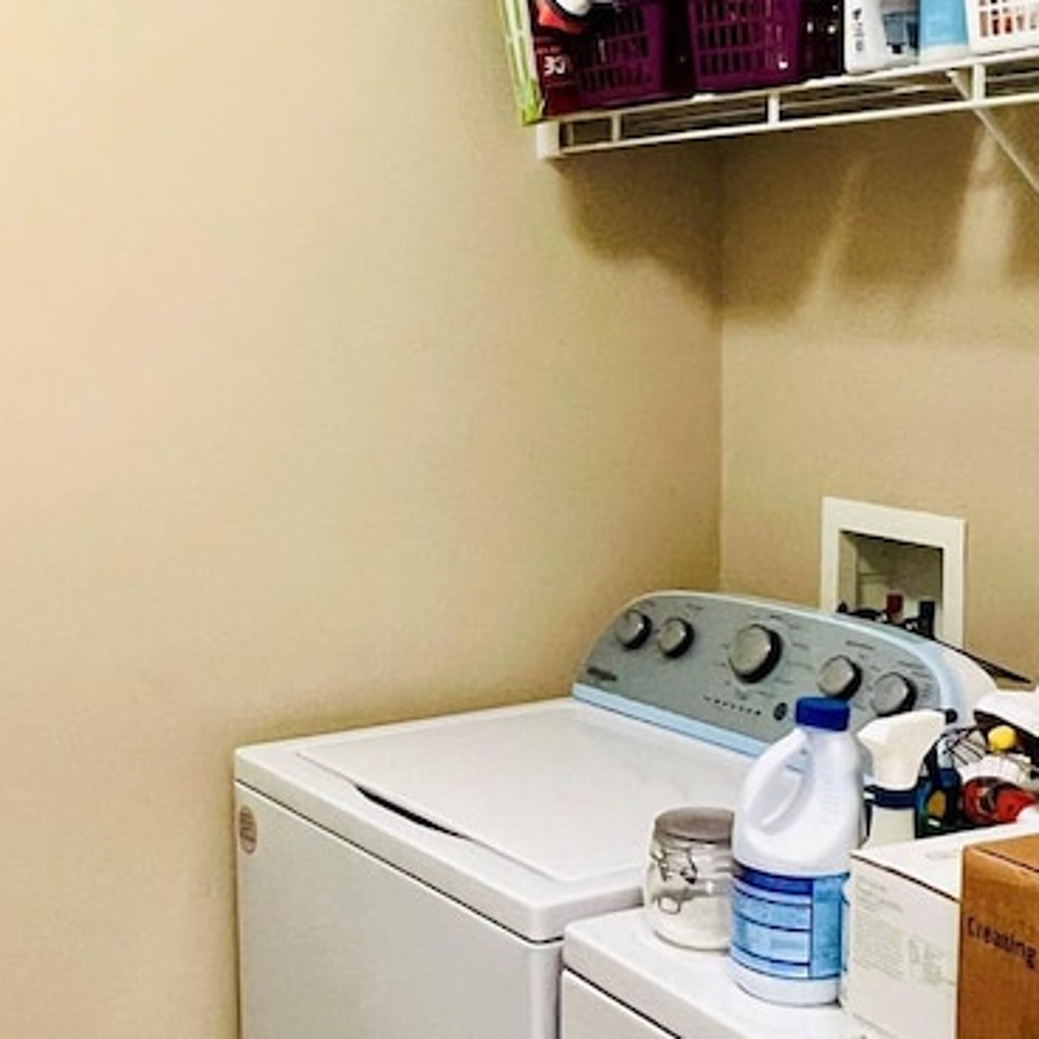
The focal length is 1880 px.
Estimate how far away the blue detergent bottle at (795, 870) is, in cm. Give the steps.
Edge pixels: (814, 695), (775, 1003)
Actual size ≈ 23.7 cm
Size in pixels = √((814 - 775)² + (1003 - 695)²) = 310 px
Depth = focal length · actual size / size in pixels = 1880 · 23.7 / 310 = 143.7 cm
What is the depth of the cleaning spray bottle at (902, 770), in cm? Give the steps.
Edge pixels: (903, 713), (903, 843)
Actual size ≈ 9.8 cm
Size in pixels = 843 - 713 = 130 px
Depth = focal length · actual size / size in pixels = 1880 · 9.8 / 130 = 141.7 cm
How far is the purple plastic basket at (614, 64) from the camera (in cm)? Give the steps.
Edge pixels: (540, 65), (687, 47)
Actual size ≈ 16.7 cm
Size in pixels = √((687 - 540)² + (65 - 47)²) = 148 px
Depth = focal length · actual size / size in pixels = 1880 · 16.7 / 148 = 212.1 cm
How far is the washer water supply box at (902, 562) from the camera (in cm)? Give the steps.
Edge pixels: (825, 498), (959, 645)
Actual size ≈ 24.0 cm
Size in pixels = √((959 - 825)² + (645 - 498)²) = 199 px
Depth = focal length · actual size / size in pixels = 1880 · 24.0 / 199 = 226.7 cm
